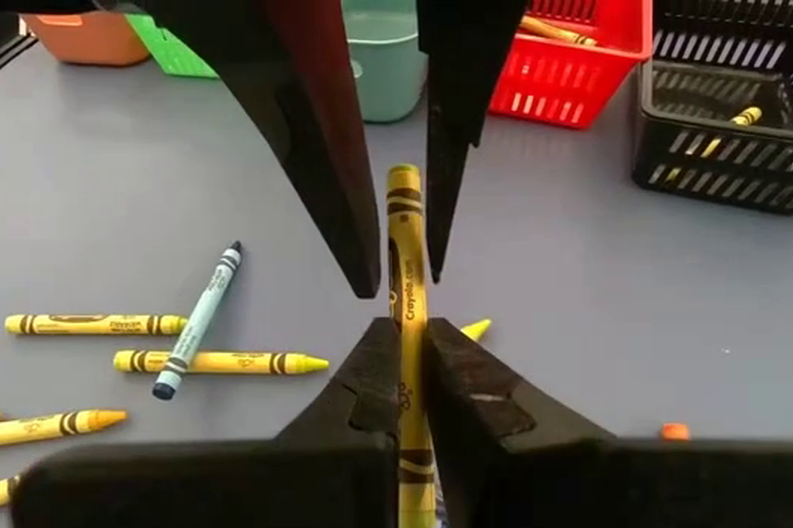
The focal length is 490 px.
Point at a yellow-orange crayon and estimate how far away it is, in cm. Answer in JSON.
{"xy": [24, 323], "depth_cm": 22.1}
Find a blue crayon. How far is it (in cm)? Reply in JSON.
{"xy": [187, 346], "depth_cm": 20.0}
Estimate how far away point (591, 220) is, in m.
0.248
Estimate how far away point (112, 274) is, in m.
0.244
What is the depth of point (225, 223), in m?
0.262
